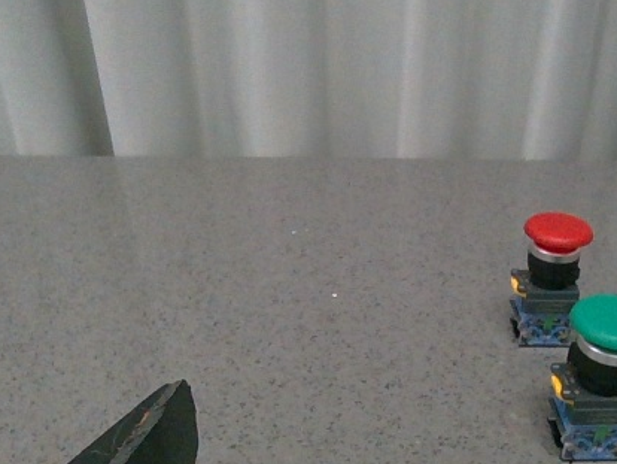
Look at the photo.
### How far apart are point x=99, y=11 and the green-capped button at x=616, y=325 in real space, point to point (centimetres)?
approximately 57.5 centimetres

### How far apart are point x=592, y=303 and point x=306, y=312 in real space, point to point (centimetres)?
approximately 19.5 centimetres

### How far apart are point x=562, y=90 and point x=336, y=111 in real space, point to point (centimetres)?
approximately 25.0 centimetres

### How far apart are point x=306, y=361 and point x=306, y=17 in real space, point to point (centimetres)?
approximately 41.4 centimetres

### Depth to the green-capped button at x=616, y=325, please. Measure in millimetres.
approximately 245 millimetres

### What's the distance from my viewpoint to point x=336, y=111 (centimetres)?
approximately 68.8 centimetres

